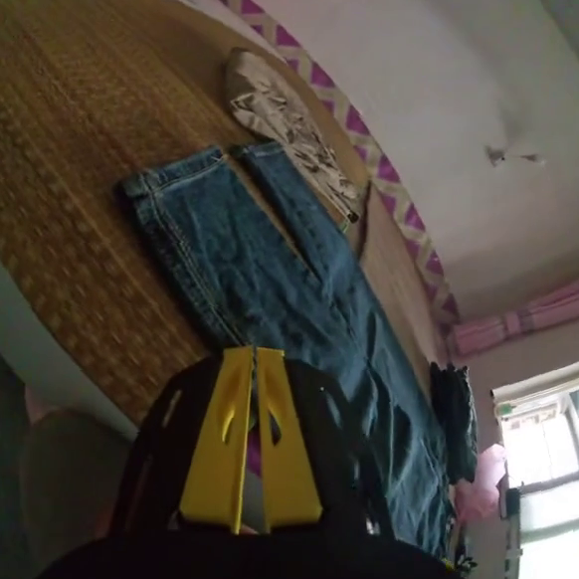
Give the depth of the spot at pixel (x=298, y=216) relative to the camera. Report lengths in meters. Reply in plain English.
That's 0.46 metres.
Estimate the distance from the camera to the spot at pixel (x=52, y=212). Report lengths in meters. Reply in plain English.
Estimated at 0.16 metres.
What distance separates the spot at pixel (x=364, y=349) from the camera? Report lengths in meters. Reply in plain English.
I'd say 0.55 metres.
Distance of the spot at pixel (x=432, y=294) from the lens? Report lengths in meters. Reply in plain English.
Maybe 2.47 metres.
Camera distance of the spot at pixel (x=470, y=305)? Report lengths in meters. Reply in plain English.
The spot at pixel (x=470, y=305) sits about 2.41 metres away.
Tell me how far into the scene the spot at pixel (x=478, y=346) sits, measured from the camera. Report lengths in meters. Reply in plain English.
Roughly 2.16 metres.
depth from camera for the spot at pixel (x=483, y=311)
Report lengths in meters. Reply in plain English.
It's about 2.39 metres away.
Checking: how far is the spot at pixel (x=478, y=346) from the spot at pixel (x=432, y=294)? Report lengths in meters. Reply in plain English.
Estimated: 0.62 metres.
